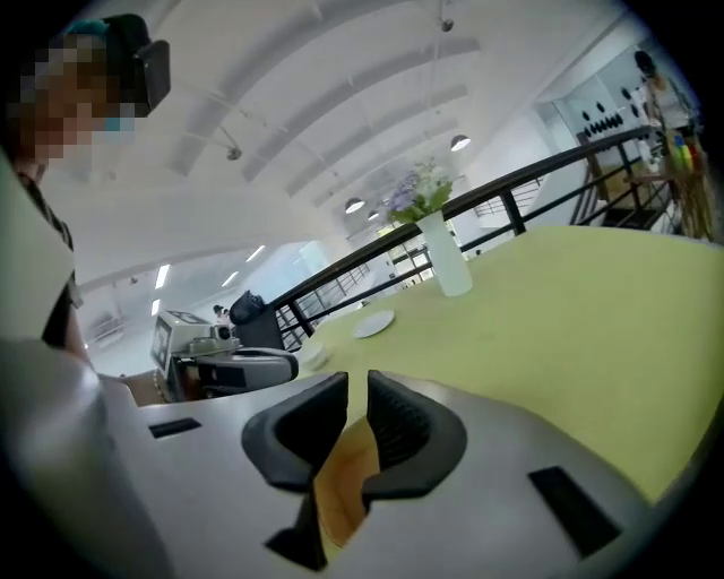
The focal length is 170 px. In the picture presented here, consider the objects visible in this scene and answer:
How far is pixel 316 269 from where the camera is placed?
5583mm

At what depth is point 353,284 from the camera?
550.6 centimetres

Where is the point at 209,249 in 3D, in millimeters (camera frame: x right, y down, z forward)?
(-2225, -520, 2034)

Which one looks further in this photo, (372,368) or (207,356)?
(372,368)

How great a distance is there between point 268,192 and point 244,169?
1.02 meters

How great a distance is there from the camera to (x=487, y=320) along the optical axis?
0.29 m

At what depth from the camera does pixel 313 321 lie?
44.13 inches

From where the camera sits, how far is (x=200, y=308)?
141.00 inches

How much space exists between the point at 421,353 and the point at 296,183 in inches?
193.40

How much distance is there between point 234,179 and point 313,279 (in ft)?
11.38

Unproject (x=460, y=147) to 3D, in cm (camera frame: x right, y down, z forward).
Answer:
(252.1, -339.9, 318.2)

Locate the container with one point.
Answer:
(343, 476)

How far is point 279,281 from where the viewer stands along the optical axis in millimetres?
5484

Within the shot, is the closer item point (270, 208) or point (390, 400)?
point (390, 400)

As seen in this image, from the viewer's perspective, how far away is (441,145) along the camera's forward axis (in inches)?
149.22

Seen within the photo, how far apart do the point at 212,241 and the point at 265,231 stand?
1.31 m

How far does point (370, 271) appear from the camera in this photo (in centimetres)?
588.6

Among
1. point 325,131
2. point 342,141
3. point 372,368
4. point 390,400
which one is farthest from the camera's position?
point 342,141
